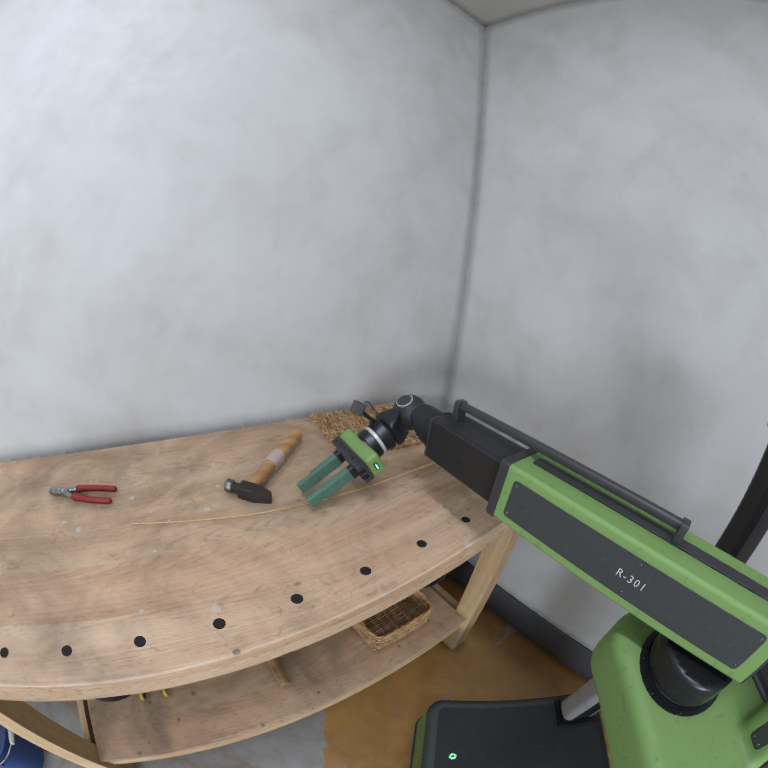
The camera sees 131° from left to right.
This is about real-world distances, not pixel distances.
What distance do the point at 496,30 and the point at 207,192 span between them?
4.632 feet

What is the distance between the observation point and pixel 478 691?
2.768 ft

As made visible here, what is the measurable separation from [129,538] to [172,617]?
0.623 ft

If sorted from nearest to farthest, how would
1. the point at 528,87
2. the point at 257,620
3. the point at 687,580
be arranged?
the point at 687,580 < the point at 257,620 < the point at 528,87

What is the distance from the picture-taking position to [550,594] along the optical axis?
3.311 ft

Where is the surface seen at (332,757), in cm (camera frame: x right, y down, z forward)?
(-16.3, 118.0, 57.2)

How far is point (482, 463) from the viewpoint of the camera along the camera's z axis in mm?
473

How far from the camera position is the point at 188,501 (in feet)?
1.804

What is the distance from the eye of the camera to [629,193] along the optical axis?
26.62 inches

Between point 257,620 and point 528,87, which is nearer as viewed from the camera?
point 257,620

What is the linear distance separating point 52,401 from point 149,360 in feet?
0.963

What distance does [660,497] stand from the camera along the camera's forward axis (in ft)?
2.314

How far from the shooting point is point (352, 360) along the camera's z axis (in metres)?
1.044

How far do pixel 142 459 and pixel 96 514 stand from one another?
21.3cm

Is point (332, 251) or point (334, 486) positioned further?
point (332, 251)

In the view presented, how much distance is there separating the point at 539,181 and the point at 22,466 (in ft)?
5.648

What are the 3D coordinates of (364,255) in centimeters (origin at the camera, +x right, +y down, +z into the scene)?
(-5.8, -38.1, 94.6)

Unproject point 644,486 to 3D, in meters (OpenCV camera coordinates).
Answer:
(0.769, 0.303, 0.750)

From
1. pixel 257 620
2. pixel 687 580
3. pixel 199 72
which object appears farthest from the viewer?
pixel 199 72

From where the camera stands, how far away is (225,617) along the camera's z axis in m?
0.343

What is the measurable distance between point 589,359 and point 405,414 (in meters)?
0.640

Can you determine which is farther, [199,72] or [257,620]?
[199,72]

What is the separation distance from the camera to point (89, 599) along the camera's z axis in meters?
0.279
